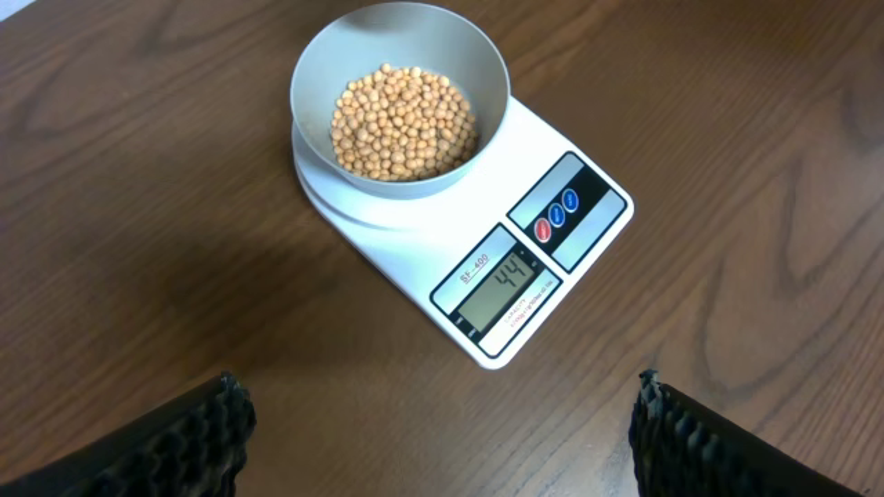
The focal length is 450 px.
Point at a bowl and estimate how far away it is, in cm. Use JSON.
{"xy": [404, 33], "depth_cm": 27.8}
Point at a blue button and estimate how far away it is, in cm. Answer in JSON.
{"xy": [569, 195], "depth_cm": 29.9}
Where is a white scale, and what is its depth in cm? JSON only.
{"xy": [486, 247], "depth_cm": 28.4}
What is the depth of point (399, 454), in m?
0.263
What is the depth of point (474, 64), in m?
0.275
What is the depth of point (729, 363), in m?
0.285
